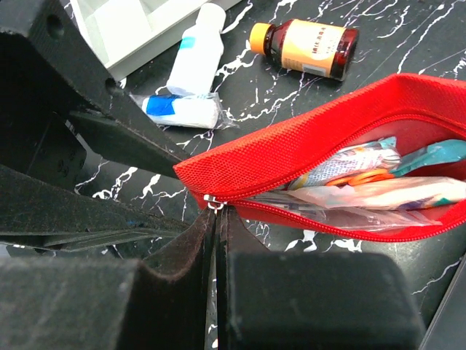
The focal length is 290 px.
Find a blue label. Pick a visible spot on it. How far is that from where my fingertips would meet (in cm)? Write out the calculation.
Where the fingertips would meet: pixel (217, 210), depth ≈ 14.9 cm
Blue label: pixel (159, 105), depth ≈ 30.8 cm
Ahead = object depth - fingertip depth = 30.8 - 14.9 = 15.9 cm
Right of the fingertips ≈ -7.2 cm
Down from the fingertips ≈ -9.4 cm
Distance = sqrt(ahead^2 + right^2 + down^2) = sqrt(15.9^2 + (-7.2)^2 + (-9.4)^2) = 19.8 cm
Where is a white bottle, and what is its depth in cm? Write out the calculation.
Location: (201, 47)
Edge pixels: (180, 44), (220, 57)
Size in pixels = sqrt((220 - 180)^2 + (57 - 44)^2) = 42 px
Real size ≈ 4.3 cm
Depth = focal length * real size / size in pixels = 290 * 4.3 / 42 = 29.7 cm
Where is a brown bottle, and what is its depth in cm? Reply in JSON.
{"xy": [319, 49], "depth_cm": 25.1}
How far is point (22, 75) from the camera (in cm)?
10.6
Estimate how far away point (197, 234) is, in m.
0.099
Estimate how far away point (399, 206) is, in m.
0.142
